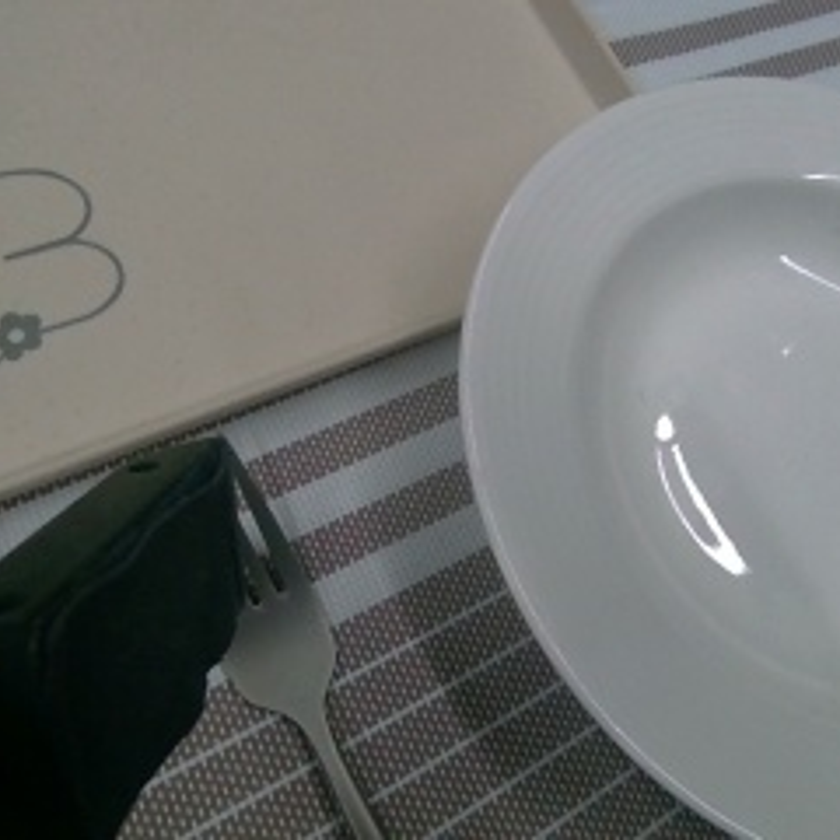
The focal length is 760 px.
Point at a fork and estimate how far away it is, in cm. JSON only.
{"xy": [281, 656], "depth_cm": 16.8}
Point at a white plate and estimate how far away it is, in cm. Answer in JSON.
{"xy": [785, 295], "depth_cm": 23.1}
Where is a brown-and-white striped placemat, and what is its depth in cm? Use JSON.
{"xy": [481, 757], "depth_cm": 17.1}
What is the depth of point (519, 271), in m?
0.184
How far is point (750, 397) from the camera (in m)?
0.217
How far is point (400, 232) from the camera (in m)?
0.217
